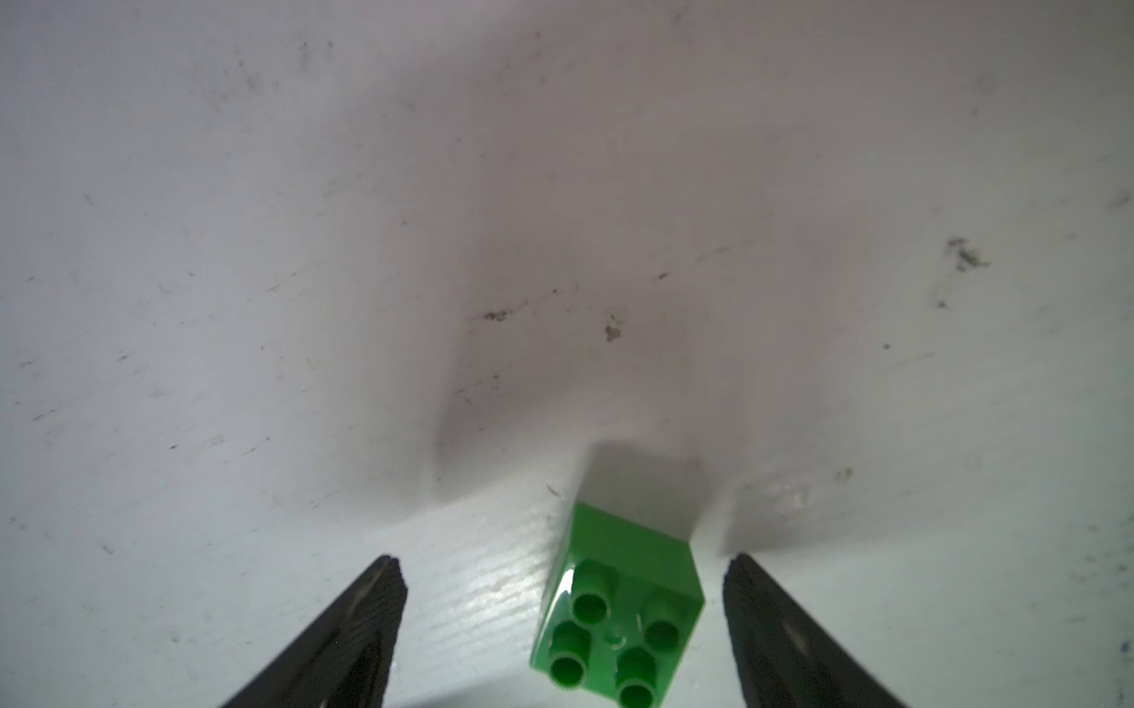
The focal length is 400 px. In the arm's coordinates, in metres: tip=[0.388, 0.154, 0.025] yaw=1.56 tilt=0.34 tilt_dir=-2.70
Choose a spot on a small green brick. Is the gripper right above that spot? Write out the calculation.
Small green brick: at (619, 606)
Going straight down, the gripper lands at: (566, 576)
Offset right in the image ≈ 0.013 m
Offset up in the image ≈ -0.004 m
Image right, in the arm's axes = (cos(yaw), sin(yaw)) = (cos(1.56), sin(1.56)) = (0.011, 1.000)
Image up, in the arm's axes = (-sin(yaw), cos(yaw)) = (-1.000, 0.011)
Move = offset right × image right + offset up × image up = 0.013 × (0.011, 1.000) + (-0.004) × (-1.000, 0.011) = (0.004, 0.013) m
New position = tip + move = (0.388, 0.154) + (0.004, 0.013) = (0.392, 0.167) m
Length of the move = √(0.004² + 0.013²) = 0.014 m
Lined up (within 0.02 m)? 0.014 < 0.02, so yes
